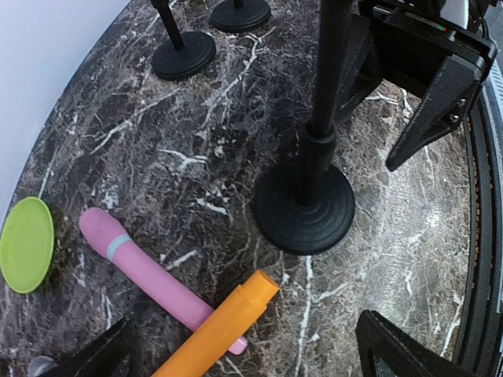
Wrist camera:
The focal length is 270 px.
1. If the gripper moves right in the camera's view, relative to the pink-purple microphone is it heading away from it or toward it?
Away from it
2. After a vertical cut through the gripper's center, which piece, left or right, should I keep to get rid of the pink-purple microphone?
Right
